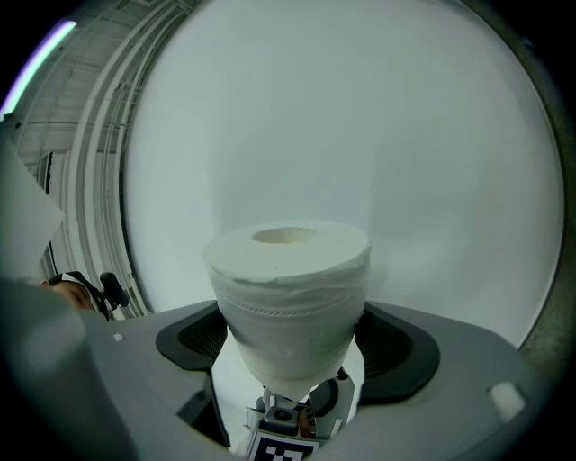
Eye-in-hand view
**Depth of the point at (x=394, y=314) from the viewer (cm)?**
I'd say 6.0cm.

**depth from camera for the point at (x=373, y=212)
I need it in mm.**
It's 175mm away.

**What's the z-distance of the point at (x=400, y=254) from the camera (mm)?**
I'd say 174mm.

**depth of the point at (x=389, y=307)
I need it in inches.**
2.8in from the camera.

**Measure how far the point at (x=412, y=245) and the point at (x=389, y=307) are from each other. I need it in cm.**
Looks like 15.9cm.

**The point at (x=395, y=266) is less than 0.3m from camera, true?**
Yes.

